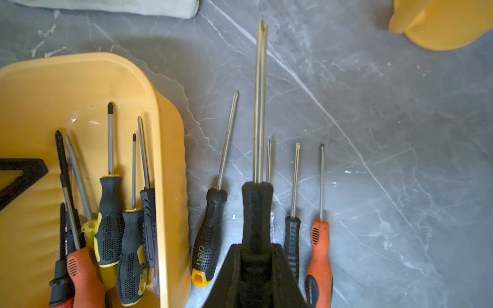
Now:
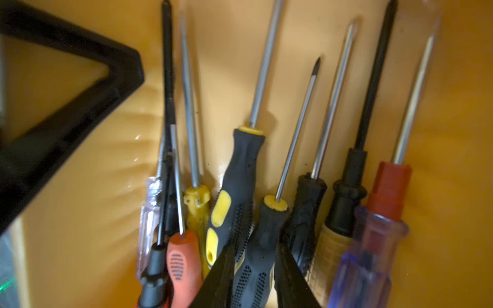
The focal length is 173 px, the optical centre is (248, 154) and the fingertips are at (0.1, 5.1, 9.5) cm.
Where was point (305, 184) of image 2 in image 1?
[141, 192]
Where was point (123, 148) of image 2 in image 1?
[41, 210]
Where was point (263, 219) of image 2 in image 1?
[125, 220]
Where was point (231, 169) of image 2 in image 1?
[101, 199]
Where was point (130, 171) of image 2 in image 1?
[49, 223]
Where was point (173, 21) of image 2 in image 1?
[63, 139]
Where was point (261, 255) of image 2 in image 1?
[126, 242]
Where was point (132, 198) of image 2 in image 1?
[50, 243]
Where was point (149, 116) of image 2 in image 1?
[57, 189]
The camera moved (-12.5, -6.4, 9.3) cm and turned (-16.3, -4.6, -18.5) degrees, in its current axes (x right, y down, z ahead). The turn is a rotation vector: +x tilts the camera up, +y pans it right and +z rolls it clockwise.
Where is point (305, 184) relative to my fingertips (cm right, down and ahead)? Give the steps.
Match in image 1: (141, 192)
Lens distortion: small
With the camera's turn undone = (141, 192) rotated by (16.3, 4.6, 18.5) degrees = (160, 110)
Parallax in x = 160 - 305 = -145 px
Pixels from centre = 160 - 248 = -88 px
Depth = (focal length * move right - pixels from centre * move ahead) / parallax = (173 * (-12.5) - (-88) * 9.3) / (-145) = (-2162.5 - (-818.4)) / (-145) = -1344.1 / (-145) = 9.3 cm
Right of the camera = (x - centre x) * depth / focal length = (305 - 248) * 9.3 / 173 = 3.1 cm
Down from the camera = (y - centre y) * depth / focal length = (184 - 154) * 9.3 / 173 = 1.6 cm
Offset = (right, down, depth) - fingertips = (3.1, 1.6, 9.3) - (0.1, 5.1, 9.5) = (3.0, -3.5, -0.2) cm
Would the fingertips close on that exact spot? no
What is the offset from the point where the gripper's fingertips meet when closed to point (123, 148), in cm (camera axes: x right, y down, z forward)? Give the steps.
Match in image 1: (41, 210)
Lens distortion: small
With the camera's turn undone = (41, 210) rotated by (16.3, 4.6, 18.5) degrees = (72, 97)
Parallax in x = 72 - 123 = -51 px
Pixels from centre = 72 - 248 = -176 px
Depth = (focal length * move right - pixels from centre * move ahead) / parallax = (173 * (-12.5) - (-176) * 9.3) / (-51) = (-2162.5 - (-1636.8)) / (-51) = -525.7 / (-51) = 10.3 cm
Right of the camera = (x - centre x) * depth / focal length = (123 - 248) * 10.3 / 173 = -7.4 cm
Down from the camera = (y - centre y) * depth / focal length = (148 - 154) * 10.3 / 173 = -0.4 cm
Offset = (right, down, depth) - fingertips = (-7.4, -0.4, 10.3) - (0.1, 5.1, 9.5) = (-7.5, -5.5, 0.8) cm
Would the fingertips close on that exact spot? no
